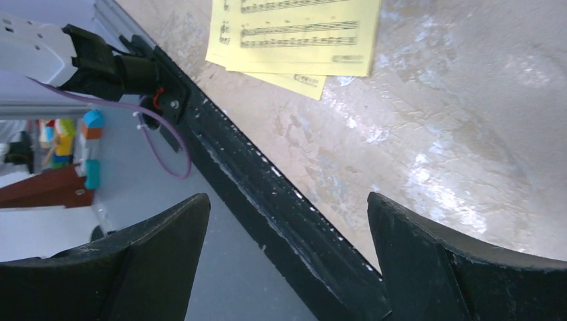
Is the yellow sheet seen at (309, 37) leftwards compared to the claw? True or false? False
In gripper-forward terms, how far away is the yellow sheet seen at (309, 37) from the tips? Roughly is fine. 24 cm
